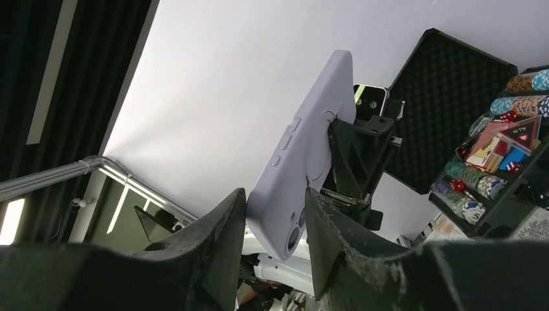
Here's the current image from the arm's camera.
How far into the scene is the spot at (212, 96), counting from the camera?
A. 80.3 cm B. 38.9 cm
A. 80.3 cm
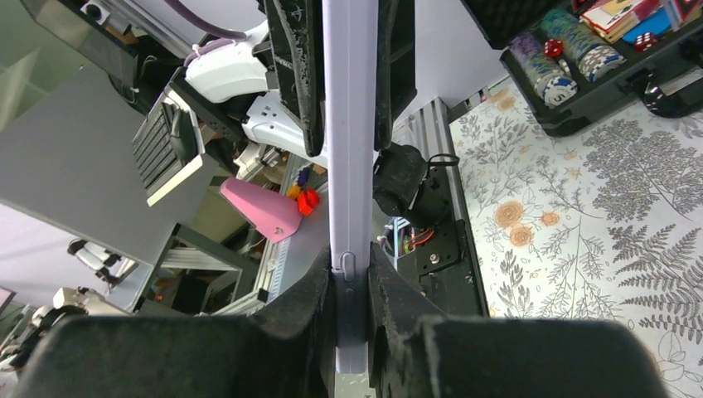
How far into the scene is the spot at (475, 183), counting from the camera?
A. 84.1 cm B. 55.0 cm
B. 55.0 cm
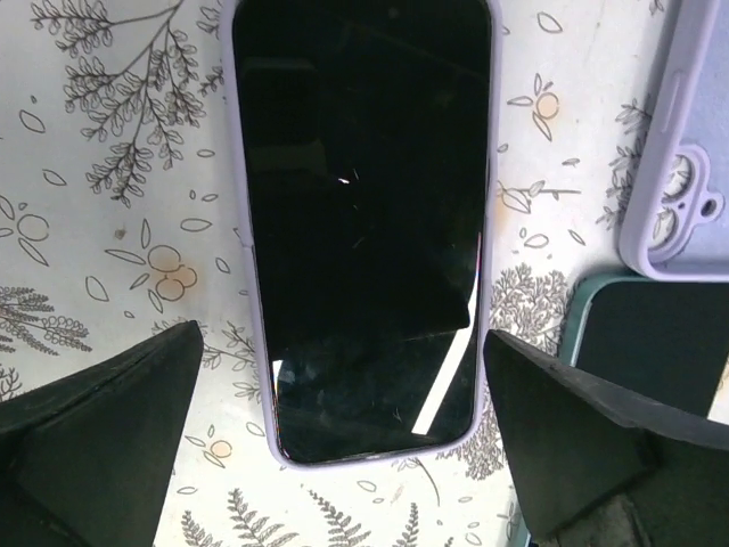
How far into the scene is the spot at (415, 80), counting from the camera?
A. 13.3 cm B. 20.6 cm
A. 13.3 cm
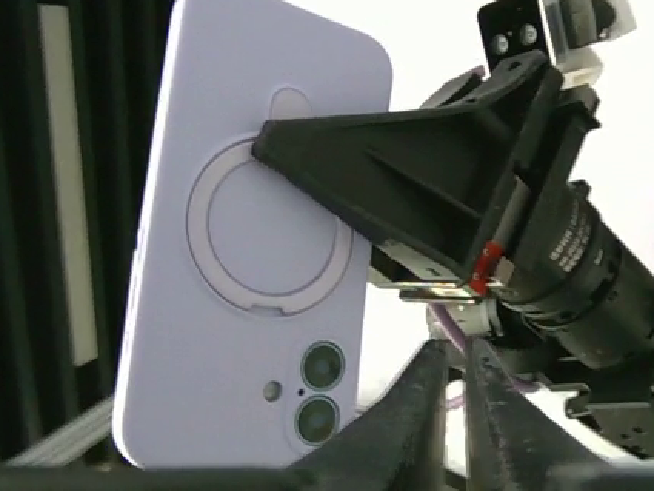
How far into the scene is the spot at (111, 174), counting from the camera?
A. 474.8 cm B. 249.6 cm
B. 249.6 cm
